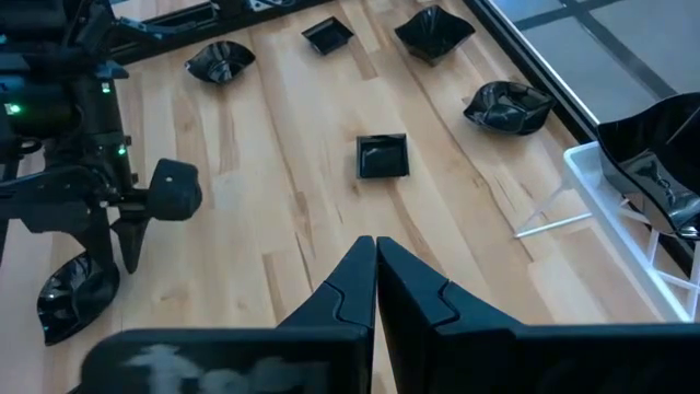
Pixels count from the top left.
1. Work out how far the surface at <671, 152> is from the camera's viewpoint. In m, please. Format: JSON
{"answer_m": 0.242}
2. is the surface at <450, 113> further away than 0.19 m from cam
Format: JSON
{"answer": true}
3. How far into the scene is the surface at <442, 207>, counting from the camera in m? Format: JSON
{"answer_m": 0.414}
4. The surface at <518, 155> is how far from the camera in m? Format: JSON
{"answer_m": 0.434}
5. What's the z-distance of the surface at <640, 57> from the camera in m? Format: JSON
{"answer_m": 1.565}
